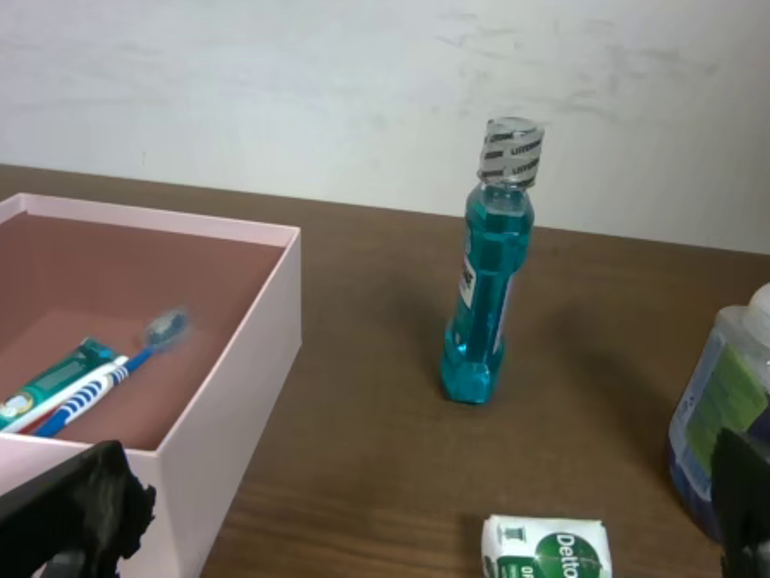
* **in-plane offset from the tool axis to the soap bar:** 57 millimetres to the right, 140 millimetres down.
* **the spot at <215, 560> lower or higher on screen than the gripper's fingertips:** Lower.
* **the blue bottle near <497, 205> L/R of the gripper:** Right.
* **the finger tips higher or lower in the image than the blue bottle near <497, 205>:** Lower.
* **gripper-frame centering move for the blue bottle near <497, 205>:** 51 millimetres to the right, 24 millimetres down.
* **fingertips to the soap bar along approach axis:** 98 millimetres.
